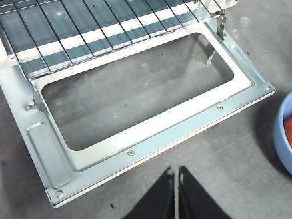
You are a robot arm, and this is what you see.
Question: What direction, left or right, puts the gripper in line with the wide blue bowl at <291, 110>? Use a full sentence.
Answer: The lateral correction needed for the wide blue bowl at <291, 110> is to the right.

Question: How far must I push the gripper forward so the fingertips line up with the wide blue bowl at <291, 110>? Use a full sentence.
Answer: Depth-wise, along the approach, the wide blue bowl at <291, 110> lies in front of the fingers by 276 mm.

